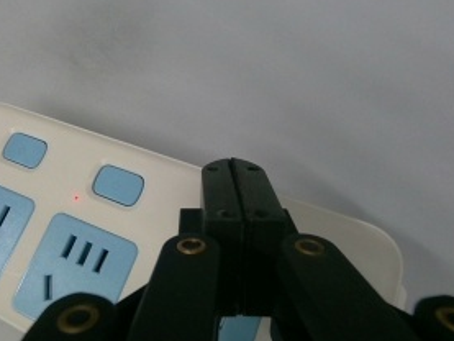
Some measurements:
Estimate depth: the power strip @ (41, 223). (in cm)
about 12.3cm
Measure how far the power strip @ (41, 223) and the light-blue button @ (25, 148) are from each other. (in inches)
about 1.2in
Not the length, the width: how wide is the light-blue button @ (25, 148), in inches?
about 0.4in
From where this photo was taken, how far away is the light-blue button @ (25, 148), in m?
about 0.135m
